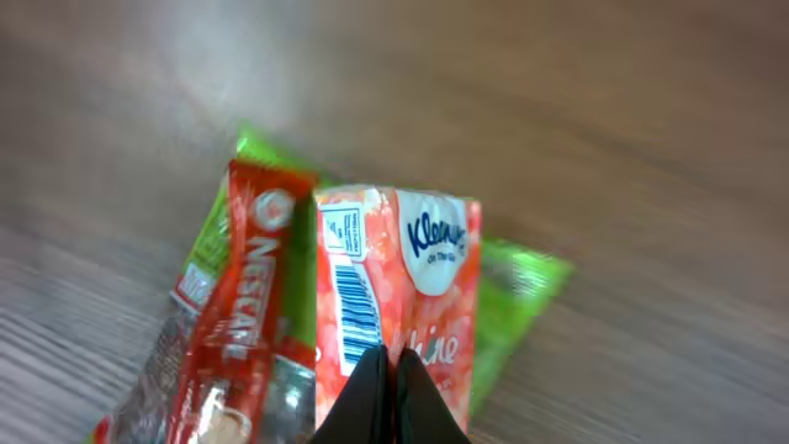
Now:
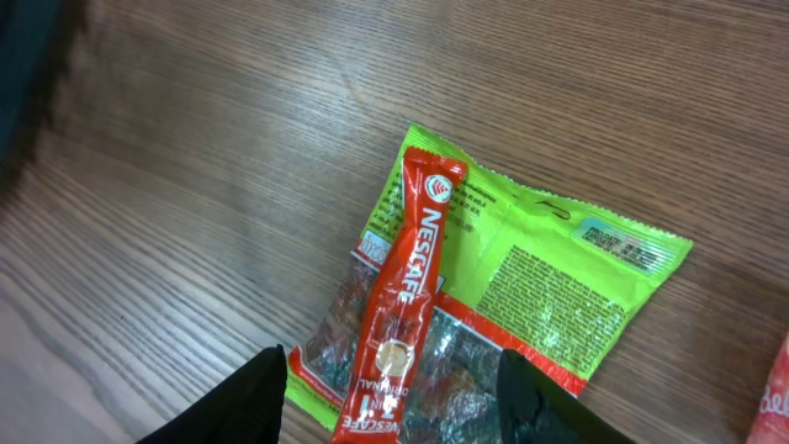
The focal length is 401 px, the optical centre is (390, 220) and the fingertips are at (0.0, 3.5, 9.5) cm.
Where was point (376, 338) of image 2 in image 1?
[195, 410]
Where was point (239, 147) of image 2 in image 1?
[29, 146]
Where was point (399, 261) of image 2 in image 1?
[223, 308]
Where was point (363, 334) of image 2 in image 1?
[177, 407]
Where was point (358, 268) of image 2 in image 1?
[177, 314]
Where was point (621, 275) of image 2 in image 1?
[495, 305]
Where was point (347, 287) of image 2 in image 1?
[165, 339]
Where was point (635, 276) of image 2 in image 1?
[511, 305]
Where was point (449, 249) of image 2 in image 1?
[294, 283]
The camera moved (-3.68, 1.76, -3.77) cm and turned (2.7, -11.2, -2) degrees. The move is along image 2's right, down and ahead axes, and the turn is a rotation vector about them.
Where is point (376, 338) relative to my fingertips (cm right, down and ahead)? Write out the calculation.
Same point in image 1: (195, 410)
Lens distortion: small
Corrected for the turn = (195, 410) rotated by (-2.7, 11.2, 2) degrees = (275, 413)
Disparity in x = 275 − 376 = -101 px
Pixels from centre = 275 − 390 = -115 px
Depth = (focal length × move right − pixels from centre × move ahead) / disparity = (401 × (-3.68) − (-115) × (-3.77)) / (-101) = (-1475.68 − 433.55) / (-101) = -1909.23 / (-101) = 18.9 cm
Right of the camera = (x − centre x) × depth / focal length = (376 − 390) × 18.9 / 401 = -0.7 cm
Down from the camera = (y − centre y) × depth / focal length = (338 − 220) × 18.9 / 401 = 5.6 cm
From the fingertips = (right, down, depth) − fingertips = (-0.7, 5.6, 18.9) − (0.0, 3.5, 9.5) = (-0.7, 2.1, 9.4) cm
Between the fingers? no
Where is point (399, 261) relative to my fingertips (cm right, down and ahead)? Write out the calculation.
Same point in image 1: (223, 308)
Lens distortion: small
Corrected for the turn = (223, 308) rotated by (-2.7, 11.2, 2) degrees = (305, 318)
Disparity in x = 305 − 399 = -94 px
Pixels from centre = 305 − 390 = -85 px
Depth = (focal length × move right − pixels from centre × move ahead) / disparity = (401 × (-3.68) − (-85) × (-3.77)) / (-94) = (-1475.68 − 320.45) / (-94) = -1796.13 / (-94) = 19.1 cm
Right of the camera = (x − centre x) × depth / focal length = (399 − 390) × 19.1 / 401 = 0.4 cm
Down from the camera = (y − centre y) × depth / focal length = (261 − 220) × 19.1 / 401 = 2.0 cm
From the fingertips = (right, down, depth) − fingertips = (0.4, 2.0, 19.1) − (0.0, 3.5, 9.5) = (0.4, -1.5, 9.6) cm
Between the fingers? no
